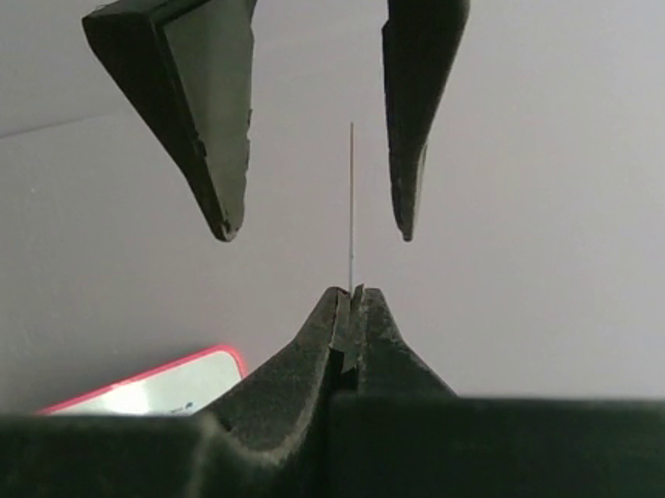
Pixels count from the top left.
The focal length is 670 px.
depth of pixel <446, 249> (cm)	74
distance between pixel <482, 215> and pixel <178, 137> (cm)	57
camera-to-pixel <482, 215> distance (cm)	74
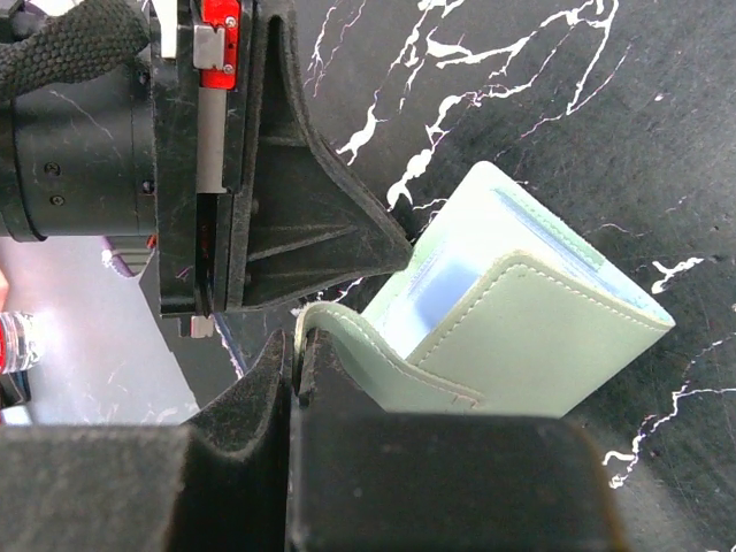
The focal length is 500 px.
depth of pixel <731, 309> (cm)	15
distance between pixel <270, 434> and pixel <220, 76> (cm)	9
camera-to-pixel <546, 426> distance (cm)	3
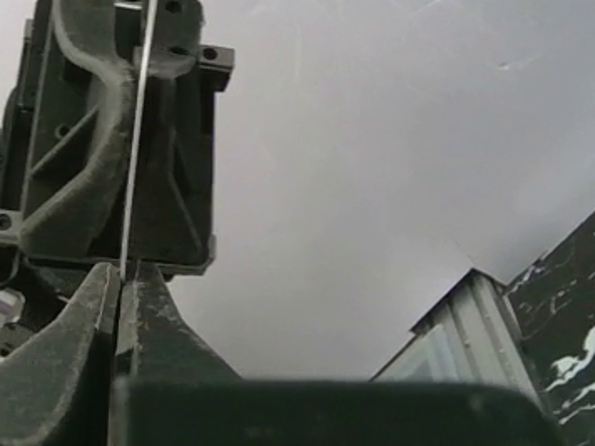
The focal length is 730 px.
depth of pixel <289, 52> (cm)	64
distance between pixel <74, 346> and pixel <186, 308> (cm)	69
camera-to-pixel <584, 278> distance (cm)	63
